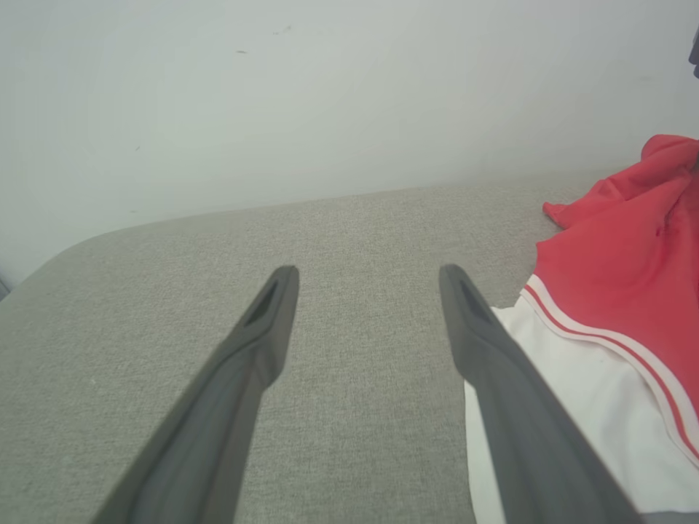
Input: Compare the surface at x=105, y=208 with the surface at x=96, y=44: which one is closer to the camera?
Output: The surface at x=96, y=44.
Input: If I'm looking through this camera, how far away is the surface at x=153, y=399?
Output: 23.3 cm.
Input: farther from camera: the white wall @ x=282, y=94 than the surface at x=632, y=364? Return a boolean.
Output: True
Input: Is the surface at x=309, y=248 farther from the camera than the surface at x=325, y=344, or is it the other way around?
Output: The surface at x=309, y=248.
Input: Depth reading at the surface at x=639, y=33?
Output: 48.4 cm.
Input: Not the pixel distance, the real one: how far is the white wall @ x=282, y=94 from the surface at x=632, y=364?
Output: 54.7 cm.
